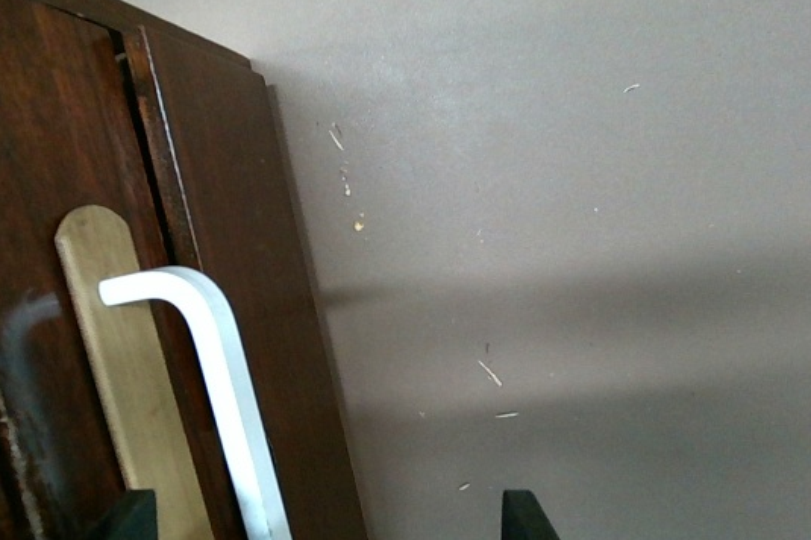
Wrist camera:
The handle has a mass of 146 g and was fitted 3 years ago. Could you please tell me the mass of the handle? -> The handle has a mass of 146 g.
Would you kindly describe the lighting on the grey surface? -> The lighting is uneven, with a brighter area towards the top and soft, darker shadow bands lower down.
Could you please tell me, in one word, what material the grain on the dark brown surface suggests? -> Wood
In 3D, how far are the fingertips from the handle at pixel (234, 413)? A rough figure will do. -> approximately 37 millimeters
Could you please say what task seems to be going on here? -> The gripper seems to be approaching a handle, perhaps to open a door or drawer.
